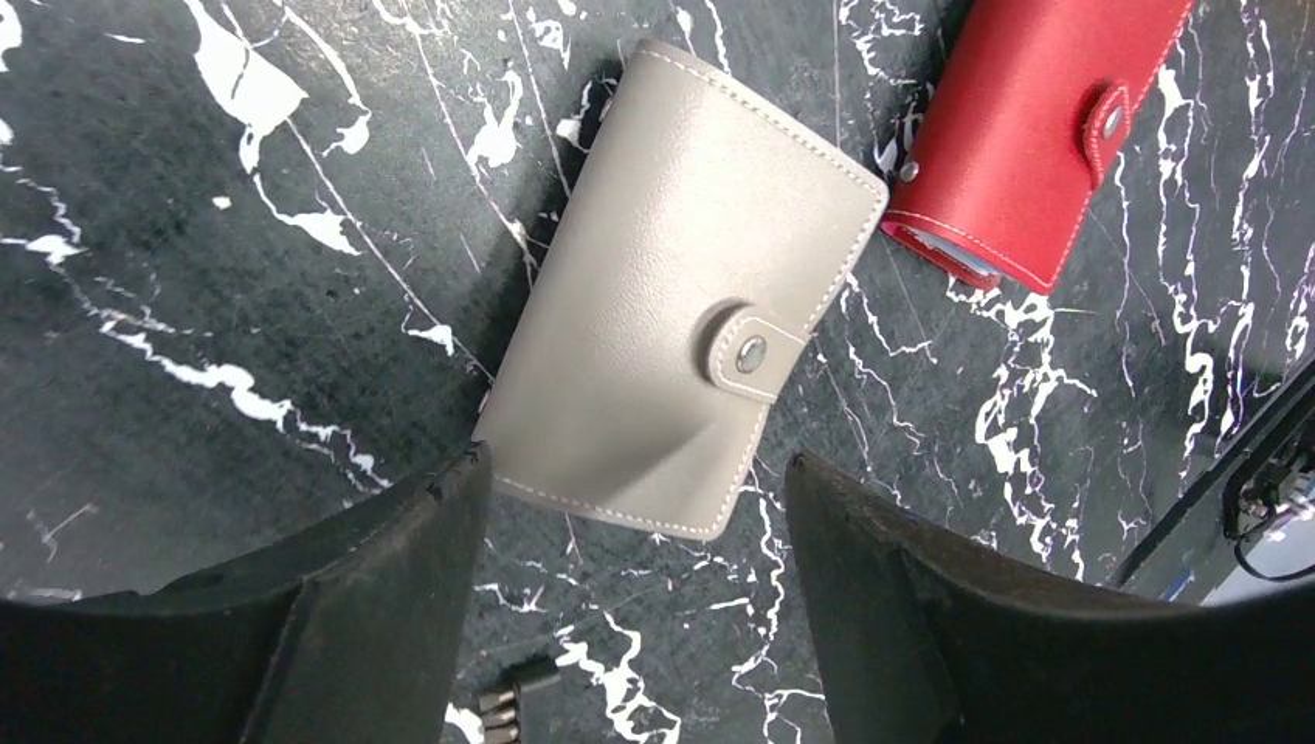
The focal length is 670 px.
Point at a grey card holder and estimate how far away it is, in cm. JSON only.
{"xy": [723, 210], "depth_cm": 15.0}
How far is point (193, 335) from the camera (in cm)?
13.4
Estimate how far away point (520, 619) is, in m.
0.199
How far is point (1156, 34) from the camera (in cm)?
20.3
